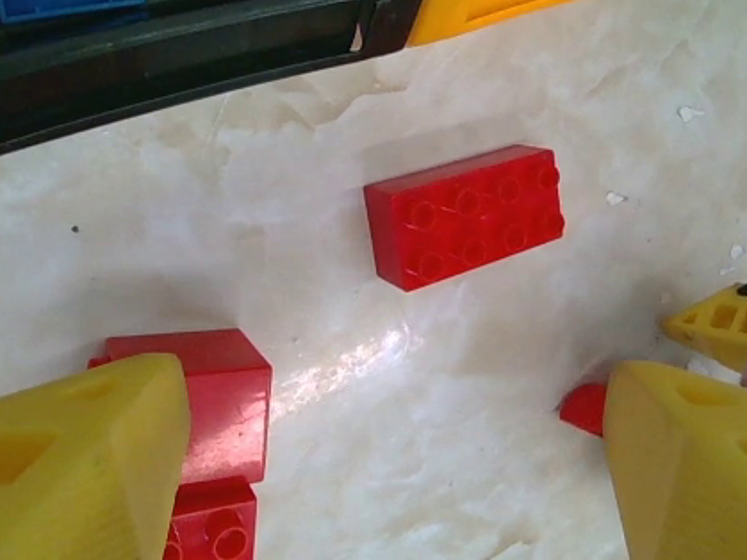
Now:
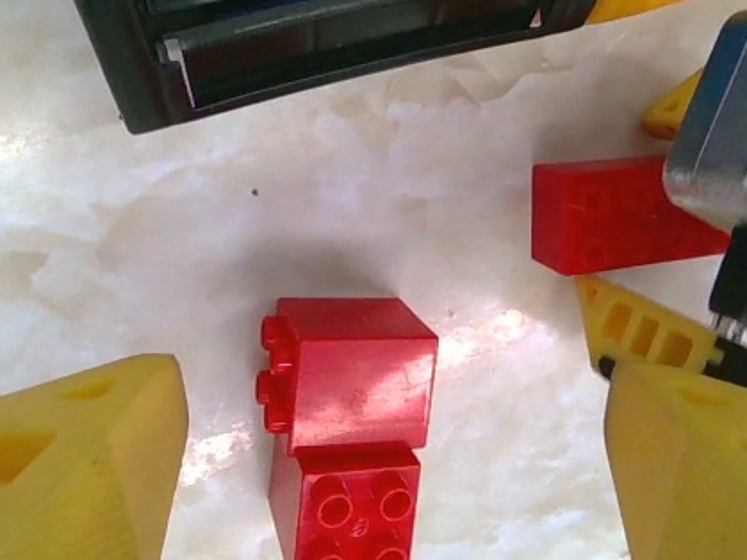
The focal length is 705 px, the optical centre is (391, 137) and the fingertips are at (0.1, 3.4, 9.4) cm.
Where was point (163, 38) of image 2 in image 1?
out of view
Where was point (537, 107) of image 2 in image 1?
[373, 128]
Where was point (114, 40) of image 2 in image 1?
out of view
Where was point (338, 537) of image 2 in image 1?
out of view
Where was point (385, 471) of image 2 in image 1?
[220, 510]
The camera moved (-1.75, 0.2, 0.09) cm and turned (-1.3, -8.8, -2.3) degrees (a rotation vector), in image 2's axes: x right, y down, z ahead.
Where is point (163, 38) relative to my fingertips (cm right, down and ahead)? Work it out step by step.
In image 1: out of view, so can't triangulate
Depth by eye ≈ 14.1 cm
Right of the camera = (x − centre x) × depth / focal length = (163 − 391) × 14.1 / 705 = -4.6 cm
Down from the camera = (y − centre y) × depth / focal length = (38 − 137) × 14.1 / 705 = -2.0 cm
Offset = (right, down, depth) − fingertips = (-4.6, -2.0, 14.1) − (0.1, 3.4, 9.4) = (-4.7, -5.4, 4.7) cm
Between the fingers? no
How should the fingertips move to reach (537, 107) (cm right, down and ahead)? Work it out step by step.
In image 1: (373, 128)
Lens distortion: small
With the camera's turn undone = (373, 128) rotated by (1.3, 8.8, 2.3) degrees = (482, 113)
Parallax in x = 482 − 537 = -55 px
Pixels from centre = 482 − 391 = 91 px
Depth = (focal length × move right − pixels from centre × move ahead) / parallax = (705 × (-1.75) − 91 × 0.09) / (-55) = (-1233.75 − 8.19) / (-55) = -1241.94 / (-55) = 22.6 cm
Right of the camera = (x − centre x) × depth / focal length = (537 − 391) × 22.6 / 705 = 4.7 cm
Down from the camera = (y − centre y) × depth / focal length = (107 − 137) × 22.6 / 705 = -1.0 cm
Offset = (right, down, depth) − fingertips = (4.7, -1.0, 22.6) − (0.1, 3.4, 9.4) = (4.6, -4.4, 13.2) cm
Between the fingers? no
